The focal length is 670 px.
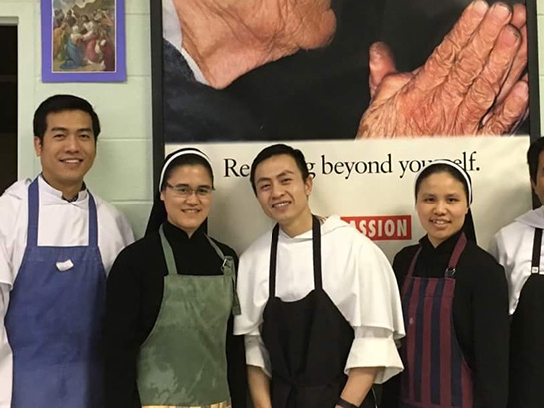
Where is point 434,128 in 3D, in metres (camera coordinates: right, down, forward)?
(0.51, -0.24, 2.04)

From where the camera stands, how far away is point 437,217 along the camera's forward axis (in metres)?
1.72

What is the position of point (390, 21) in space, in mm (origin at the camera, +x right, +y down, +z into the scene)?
(369, -568, 2029)

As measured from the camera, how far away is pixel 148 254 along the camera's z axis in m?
1.74

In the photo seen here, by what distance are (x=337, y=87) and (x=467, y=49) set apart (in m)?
0.42

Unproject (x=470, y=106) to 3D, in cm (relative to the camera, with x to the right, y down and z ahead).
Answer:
(62, -30, 202)

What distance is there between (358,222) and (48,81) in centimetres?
105

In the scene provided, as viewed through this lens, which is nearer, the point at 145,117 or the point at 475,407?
the point at 475,407

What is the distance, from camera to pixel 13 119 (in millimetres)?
3861

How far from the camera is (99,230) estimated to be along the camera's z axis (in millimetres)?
1865

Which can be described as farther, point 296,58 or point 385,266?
point 296,58

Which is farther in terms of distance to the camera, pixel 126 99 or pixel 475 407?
pixel 126 99

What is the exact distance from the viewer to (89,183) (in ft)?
6.95

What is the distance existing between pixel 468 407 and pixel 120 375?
2.82 feet

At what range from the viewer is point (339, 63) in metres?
2.04

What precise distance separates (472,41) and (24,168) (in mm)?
1442

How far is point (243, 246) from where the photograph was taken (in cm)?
208

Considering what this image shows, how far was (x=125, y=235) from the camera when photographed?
6.35 feet

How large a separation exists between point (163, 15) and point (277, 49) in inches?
14.5

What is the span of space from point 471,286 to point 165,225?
809 mm

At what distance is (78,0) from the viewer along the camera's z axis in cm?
209
